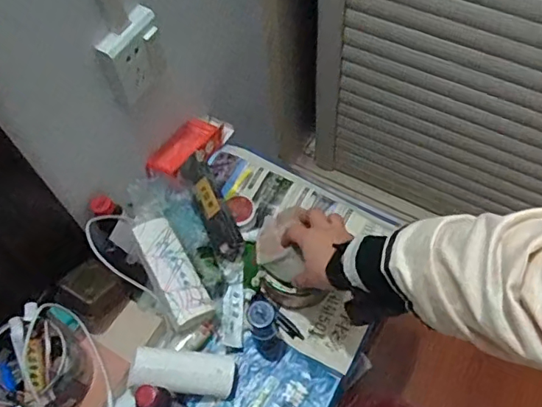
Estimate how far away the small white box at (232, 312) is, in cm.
73.0
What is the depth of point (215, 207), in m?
0.754
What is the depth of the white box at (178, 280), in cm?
70.9
